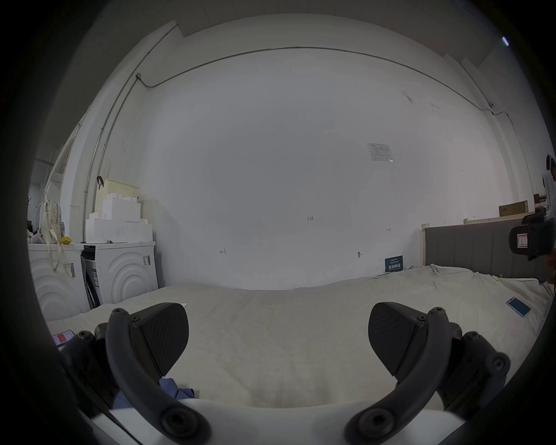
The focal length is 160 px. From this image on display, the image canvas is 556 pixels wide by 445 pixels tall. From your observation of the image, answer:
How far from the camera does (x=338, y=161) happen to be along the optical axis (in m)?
1.125

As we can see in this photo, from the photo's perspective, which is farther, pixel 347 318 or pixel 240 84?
pixel 240 84

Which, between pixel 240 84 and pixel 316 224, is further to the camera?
pixel 240 84

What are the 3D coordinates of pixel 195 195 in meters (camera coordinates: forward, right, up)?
(1.195, -0.662, 0.218)

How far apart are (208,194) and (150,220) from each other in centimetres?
67.9

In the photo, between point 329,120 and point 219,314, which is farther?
point 329,120

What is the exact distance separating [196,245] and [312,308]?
0.954 m

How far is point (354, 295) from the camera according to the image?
74.7 cm

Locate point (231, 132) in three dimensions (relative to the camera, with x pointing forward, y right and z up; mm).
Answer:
(1213, -393, 764)

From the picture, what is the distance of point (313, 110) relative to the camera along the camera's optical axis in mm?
1172

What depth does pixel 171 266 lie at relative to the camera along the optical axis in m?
1.170

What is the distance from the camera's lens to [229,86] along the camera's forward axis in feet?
4.170

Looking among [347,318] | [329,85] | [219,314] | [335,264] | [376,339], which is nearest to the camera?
[376,339]

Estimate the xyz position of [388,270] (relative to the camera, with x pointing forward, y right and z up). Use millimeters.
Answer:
(1032, 829, -357)

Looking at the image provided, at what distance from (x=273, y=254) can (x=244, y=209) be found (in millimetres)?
375

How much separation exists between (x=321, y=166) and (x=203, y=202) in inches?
36.77

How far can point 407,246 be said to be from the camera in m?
1.031

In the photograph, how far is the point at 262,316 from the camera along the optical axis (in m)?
0.635

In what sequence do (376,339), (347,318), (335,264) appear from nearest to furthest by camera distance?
(376,339) < (347,318) < (335,264)

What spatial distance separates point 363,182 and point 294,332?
3.567 feet

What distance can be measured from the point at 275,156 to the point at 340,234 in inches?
29.04

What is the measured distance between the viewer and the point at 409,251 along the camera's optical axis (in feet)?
3.366

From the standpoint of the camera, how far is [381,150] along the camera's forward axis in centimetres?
110.4
